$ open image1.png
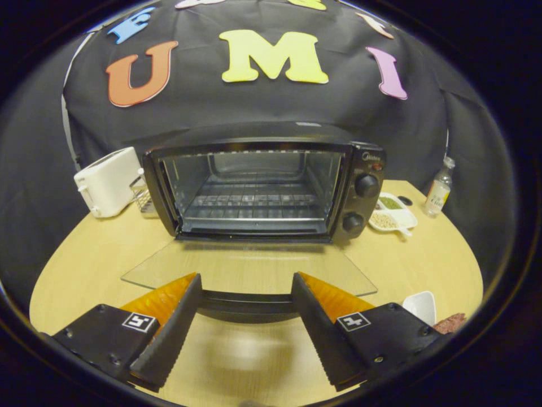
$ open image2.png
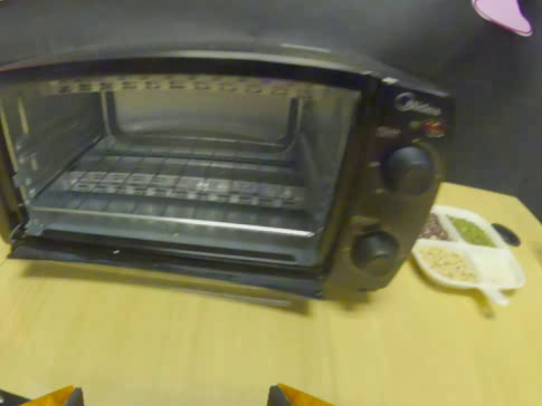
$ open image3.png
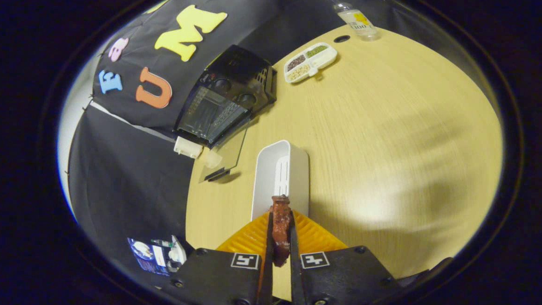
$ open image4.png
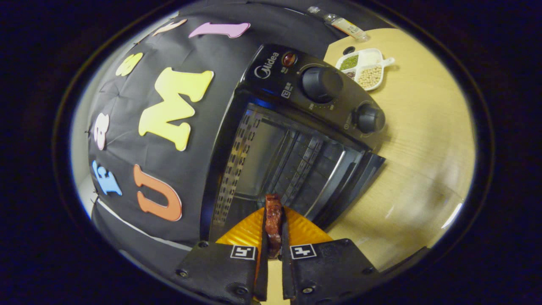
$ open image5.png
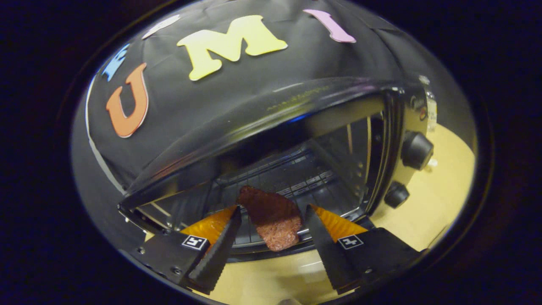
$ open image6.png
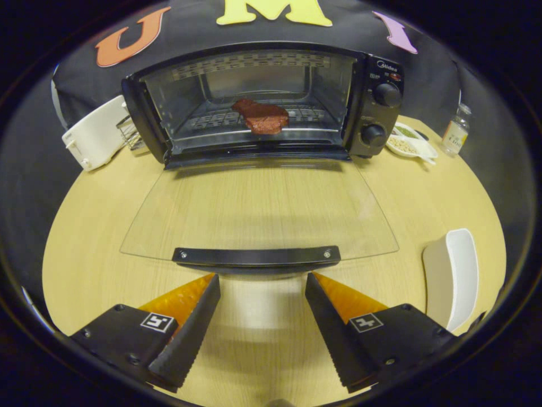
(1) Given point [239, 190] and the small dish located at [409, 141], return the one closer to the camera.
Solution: Point [239, 190]
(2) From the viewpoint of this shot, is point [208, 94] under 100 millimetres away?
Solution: No
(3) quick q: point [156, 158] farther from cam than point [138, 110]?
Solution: Yes
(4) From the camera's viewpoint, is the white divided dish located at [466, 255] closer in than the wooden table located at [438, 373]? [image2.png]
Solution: No
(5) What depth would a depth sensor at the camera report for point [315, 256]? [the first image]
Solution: 299 millimetres
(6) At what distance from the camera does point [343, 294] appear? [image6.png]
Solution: 102 millimetres
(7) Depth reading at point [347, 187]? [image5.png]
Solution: 169 millimetres
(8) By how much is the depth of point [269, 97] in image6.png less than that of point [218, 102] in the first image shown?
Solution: 117 millimetres
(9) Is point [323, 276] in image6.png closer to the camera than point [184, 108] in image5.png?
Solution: Yes
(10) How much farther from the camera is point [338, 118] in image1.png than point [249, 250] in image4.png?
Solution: 479 millimetres
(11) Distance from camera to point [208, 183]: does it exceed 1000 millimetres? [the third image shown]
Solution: No
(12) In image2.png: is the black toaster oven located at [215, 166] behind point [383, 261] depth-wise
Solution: Yes
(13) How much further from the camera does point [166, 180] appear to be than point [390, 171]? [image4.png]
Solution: 302 millimetres
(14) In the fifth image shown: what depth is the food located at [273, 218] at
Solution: 150 millimetres
